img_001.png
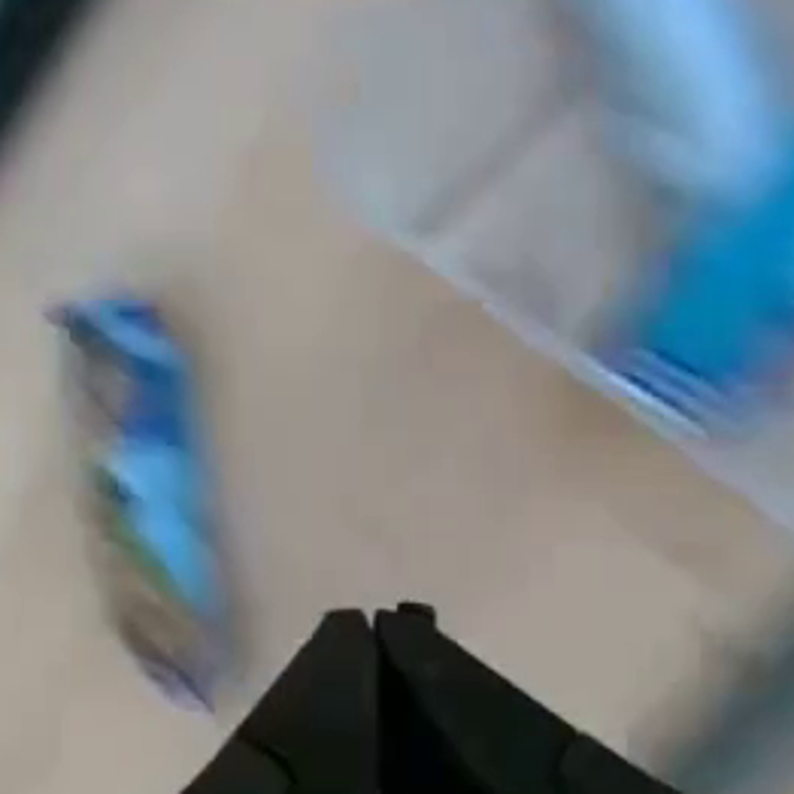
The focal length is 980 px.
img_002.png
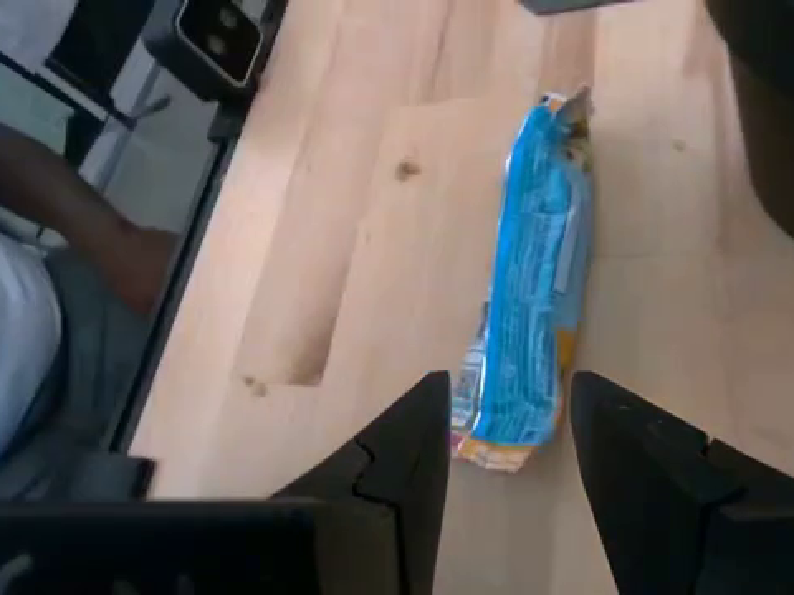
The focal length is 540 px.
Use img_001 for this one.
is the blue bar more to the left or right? left
